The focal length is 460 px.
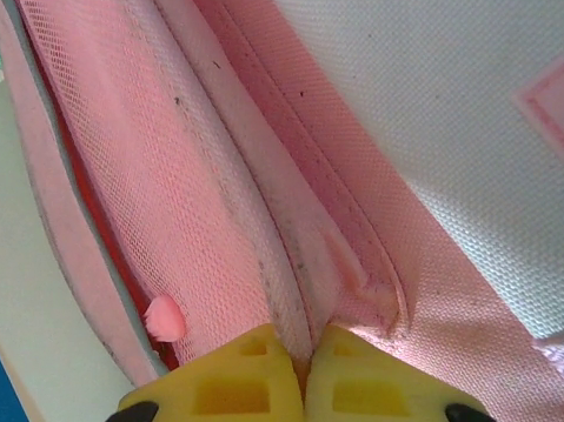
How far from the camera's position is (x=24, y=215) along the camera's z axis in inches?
23.89

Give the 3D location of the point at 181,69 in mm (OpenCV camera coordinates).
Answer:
(-19, -27, 88)

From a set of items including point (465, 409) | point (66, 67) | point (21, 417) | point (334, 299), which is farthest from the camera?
point (21, 417)

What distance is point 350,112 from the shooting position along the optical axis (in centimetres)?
9.5

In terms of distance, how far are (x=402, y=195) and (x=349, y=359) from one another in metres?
0.035

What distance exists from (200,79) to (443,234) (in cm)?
5.7

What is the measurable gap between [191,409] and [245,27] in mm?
80

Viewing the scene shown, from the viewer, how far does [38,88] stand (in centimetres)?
12.7

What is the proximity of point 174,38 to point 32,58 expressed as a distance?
2.34 inches

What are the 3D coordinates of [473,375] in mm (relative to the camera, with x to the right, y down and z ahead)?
(41, 35, 99)

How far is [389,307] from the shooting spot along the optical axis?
0.102 meters

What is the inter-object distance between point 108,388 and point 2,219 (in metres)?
0.271

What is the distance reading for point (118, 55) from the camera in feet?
0.329

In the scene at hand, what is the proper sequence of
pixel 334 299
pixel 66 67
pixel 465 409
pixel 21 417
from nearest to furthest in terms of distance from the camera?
pixel 465 409
pixel 334 299
pixel 66 67
pixel 21 417

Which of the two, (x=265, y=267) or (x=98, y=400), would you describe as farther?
(x=98, y=400)

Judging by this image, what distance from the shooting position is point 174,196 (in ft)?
0.327

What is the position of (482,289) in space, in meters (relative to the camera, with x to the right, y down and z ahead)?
(0.040, 0.016, 0.092)

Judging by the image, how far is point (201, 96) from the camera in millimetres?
87

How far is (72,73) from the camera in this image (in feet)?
0.384

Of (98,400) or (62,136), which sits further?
(98,400)

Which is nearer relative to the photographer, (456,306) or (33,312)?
(456,306)

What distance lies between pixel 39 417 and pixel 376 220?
658 millimetres

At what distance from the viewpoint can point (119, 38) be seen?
0.098m
